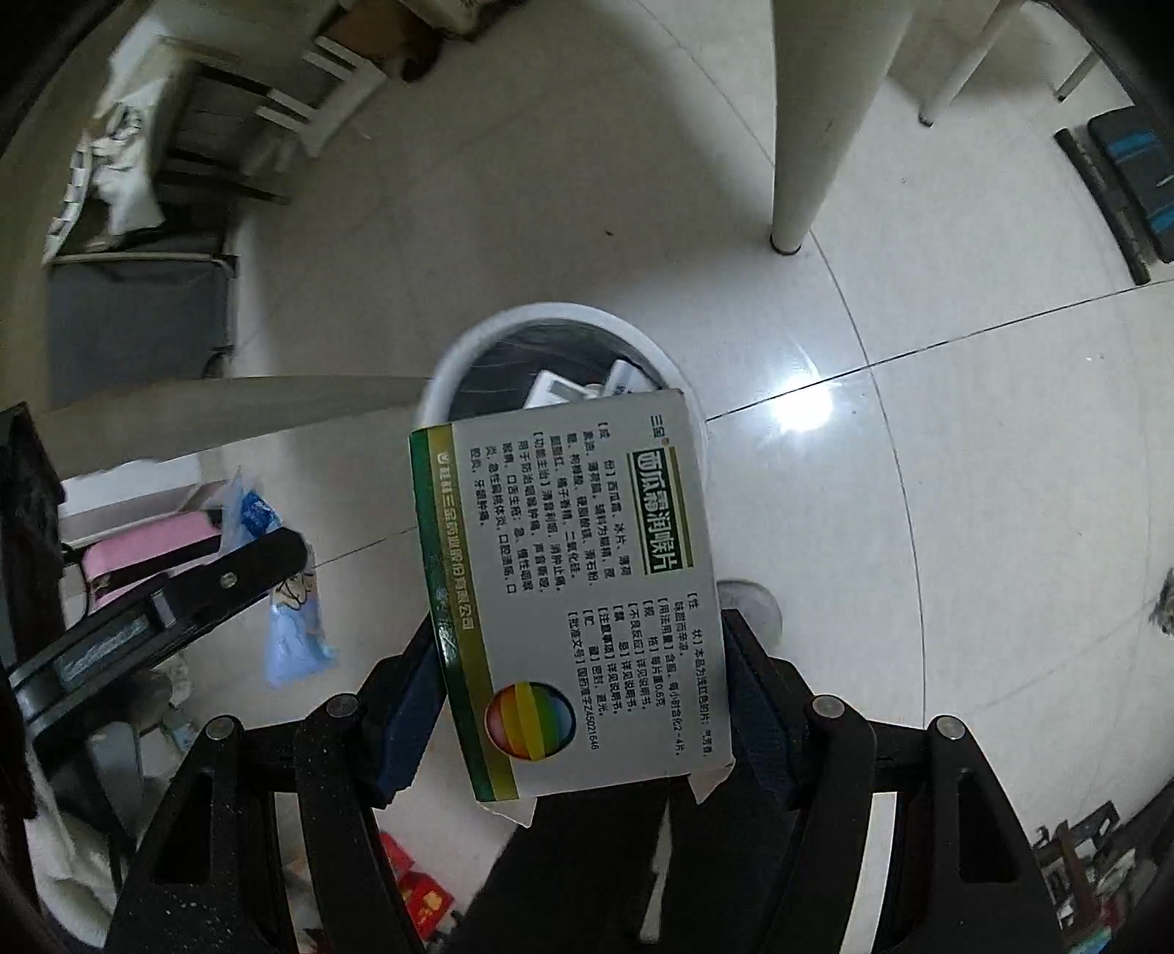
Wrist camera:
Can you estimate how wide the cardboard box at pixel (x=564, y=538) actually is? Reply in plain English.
Best guess: 6.1 centimeters.
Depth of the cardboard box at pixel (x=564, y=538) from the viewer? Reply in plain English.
Roughly 9.3 centimeters from the viewpoint.
